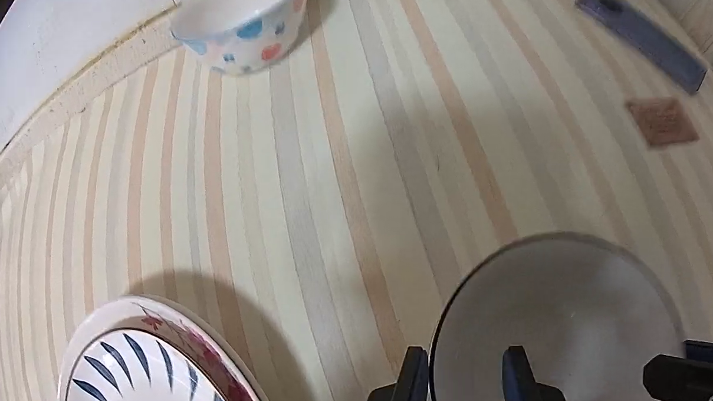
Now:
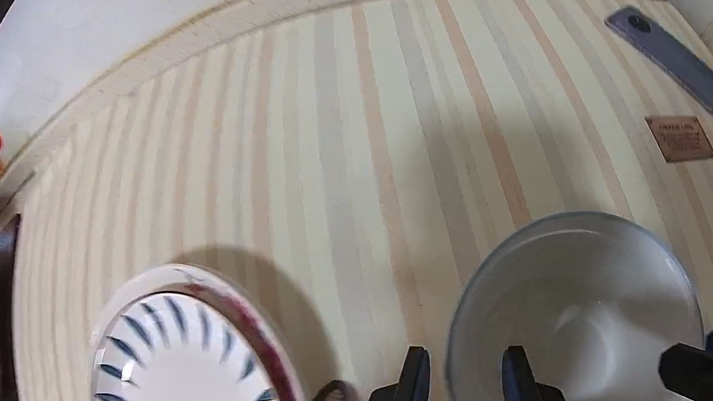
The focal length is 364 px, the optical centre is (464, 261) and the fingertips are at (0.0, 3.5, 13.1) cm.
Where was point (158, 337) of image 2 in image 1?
[122, 377]
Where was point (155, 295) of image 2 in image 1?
[114, 332]
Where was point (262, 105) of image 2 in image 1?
[214, 111]
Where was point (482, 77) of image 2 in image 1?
[447, 65]
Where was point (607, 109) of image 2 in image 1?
[583, 94]
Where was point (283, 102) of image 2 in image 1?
[235, 106]
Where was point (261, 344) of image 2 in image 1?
[226, 380]
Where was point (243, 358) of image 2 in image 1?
[210, 396]
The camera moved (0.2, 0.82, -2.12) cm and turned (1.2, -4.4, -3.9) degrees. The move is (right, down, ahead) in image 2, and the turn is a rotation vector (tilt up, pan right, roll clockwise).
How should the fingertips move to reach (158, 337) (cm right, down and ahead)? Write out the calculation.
Same point in image 1: (122, 377)
Lens distortion: too large to triangulate
Depth by eye ≈ 17.0 cm
Right of the camera ≈ -20.0 cm
Down from the camera ≈ 5.0 cm
Offset = (right, down, depth) − fingertips = (-20.0, 5.0, 17.0) − (0.0, 3.5, 13.1) = (-20.0, 1.5, 3.9) cm
Between the fingers? no
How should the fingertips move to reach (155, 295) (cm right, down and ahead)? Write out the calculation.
Same point in image 1: (114, 332)
Lens distortion: too large to triangulate
Depth by eye ≈ 16.1 cm
Right of the camera ≈ -18.8 cm
Down from the camera ≈ 2.1 cm
Offset = (right, down, depth) − fingertips = (-18.8, 2.1, 16.1) − (0.0, 3.5, 13.1) = (-18.8, -1.4, 3.0) cm
Between the fingers? no
